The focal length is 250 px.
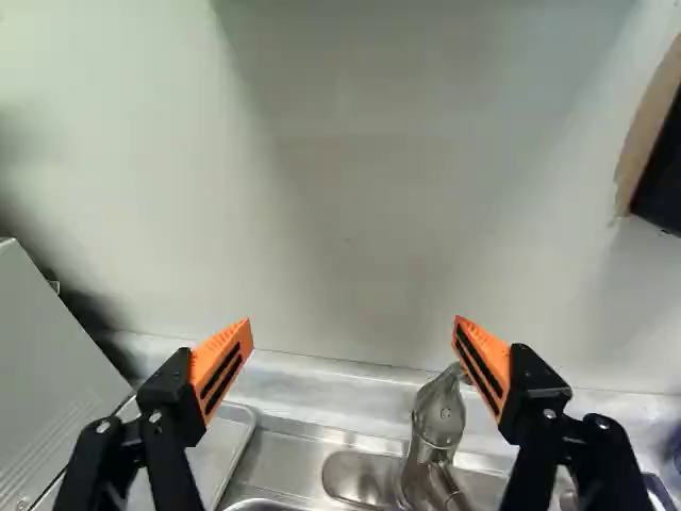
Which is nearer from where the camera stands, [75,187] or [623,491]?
[623,491]

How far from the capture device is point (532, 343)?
0.306 metres

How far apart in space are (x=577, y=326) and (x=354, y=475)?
33.2 cm

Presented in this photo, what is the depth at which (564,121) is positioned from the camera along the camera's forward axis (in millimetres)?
190

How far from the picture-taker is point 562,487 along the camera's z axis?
311 mm

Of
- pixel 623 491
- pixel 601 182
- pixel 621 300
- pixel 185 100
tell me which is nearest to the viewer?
pixel 623 491

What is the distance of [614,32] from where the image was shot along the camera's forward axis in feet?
0.516

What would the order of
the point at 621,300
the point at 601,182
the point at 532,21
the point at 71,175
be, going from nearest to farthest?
1. the point at 532,21
2. the point at 601,182
3. the point at 621,300
4. the point at 71,175

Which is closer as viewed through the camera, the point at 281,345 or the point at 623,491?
the point at 623,491

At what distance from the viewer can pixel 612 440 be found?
9.1 cm

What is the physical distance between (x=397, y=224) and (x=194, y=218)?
0.236 m

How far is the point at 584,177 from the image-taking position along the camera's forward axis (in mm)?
207

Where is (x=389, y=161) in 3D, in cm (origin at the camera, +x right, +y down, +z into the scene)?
(3.5, -9.4, 22.7)

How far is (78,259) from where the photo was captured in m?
0.375

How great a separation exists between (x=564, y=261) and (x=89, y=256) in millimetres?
609

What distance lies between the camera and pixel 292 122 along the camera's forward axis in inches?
8.83

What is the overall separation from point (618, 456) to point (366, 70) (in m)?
0.259

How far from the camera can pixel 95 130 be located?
0.860 feet

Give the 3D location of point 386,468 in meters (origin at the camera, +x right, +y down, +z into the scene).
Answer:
(0.048, 0.271, 0.337)

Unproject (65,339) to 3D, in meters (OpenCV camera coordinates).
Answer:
(-0.381, 0.097, 0.327)

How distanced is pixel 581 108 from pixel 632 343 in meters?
0.275

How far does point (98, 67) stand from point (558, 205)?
0.444 m

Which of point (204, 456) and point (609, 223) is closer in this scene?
point (609, 223)
